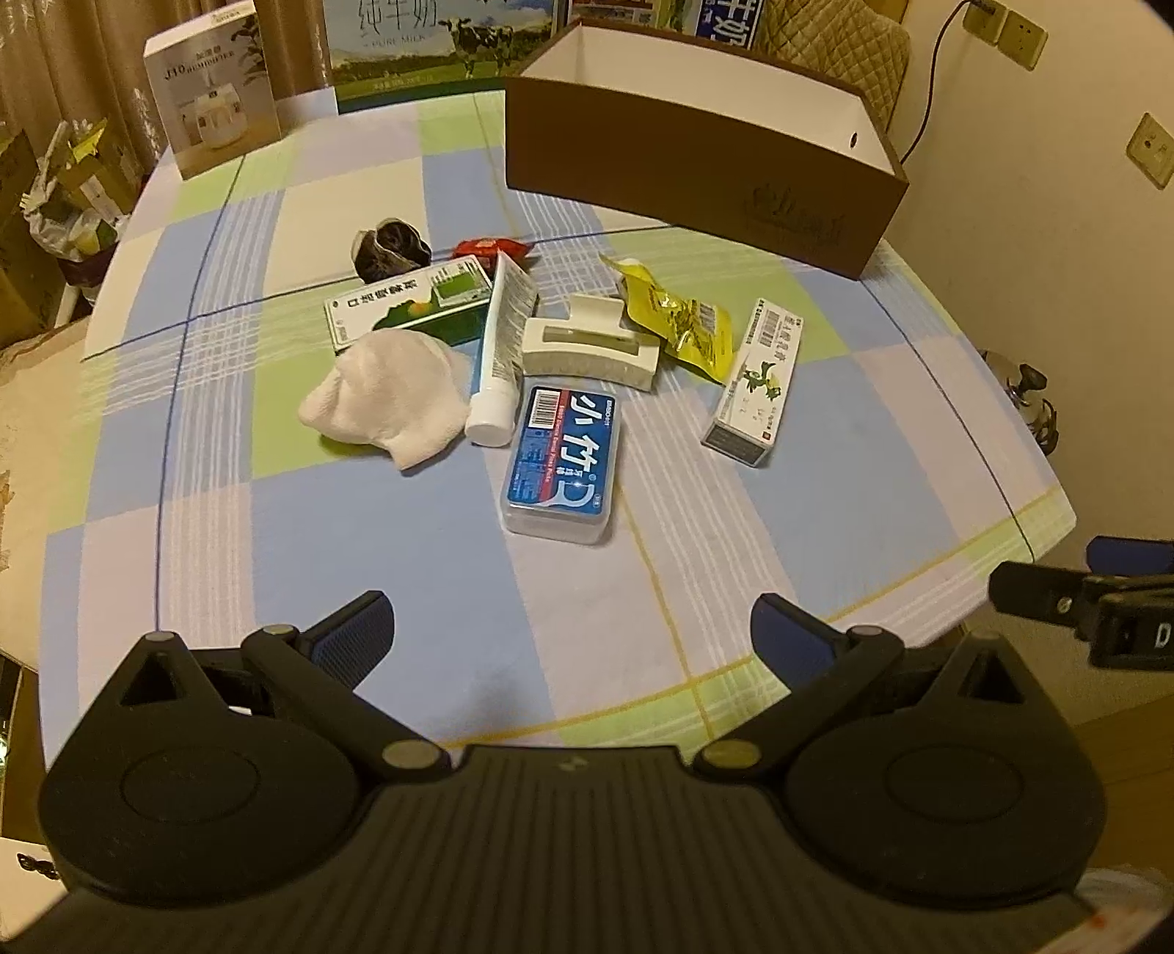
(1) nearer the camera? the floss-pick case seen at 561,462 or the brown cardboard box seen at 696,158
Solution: floss-pick case
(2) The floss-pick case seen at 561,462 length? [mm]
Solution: 84
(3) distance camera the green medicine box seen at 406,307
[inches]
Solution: 13.3
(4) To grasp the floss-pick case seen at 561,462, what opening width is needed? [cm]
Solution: 5.5
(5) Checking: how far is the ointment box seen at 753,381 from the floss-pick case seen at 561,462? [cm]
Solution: 13.7
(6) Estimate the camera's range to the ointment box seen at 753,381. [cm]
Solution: 33.0
